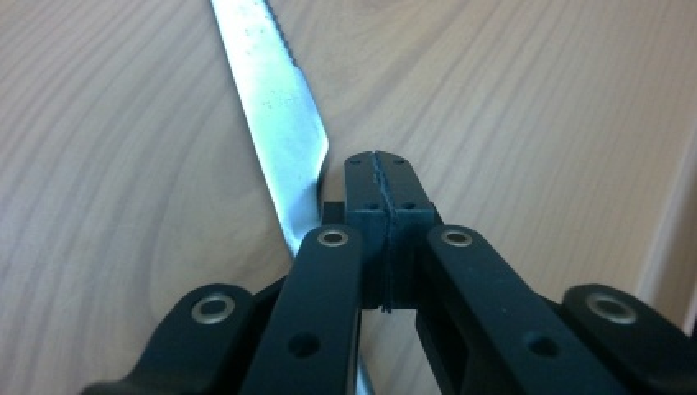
Along the camera's viewing axis, the serrated blade located at (280, 107) is 11.1 cm out.
Point (25, 71) sits 9.9 cm from the camera.
The scene depth at point (58, 283) is 9.3 cm.
The distance from the camera to point (553, 55) comes out to 13.6 cm.
From the lens, point (32, 79) is about 9.9 cm away.
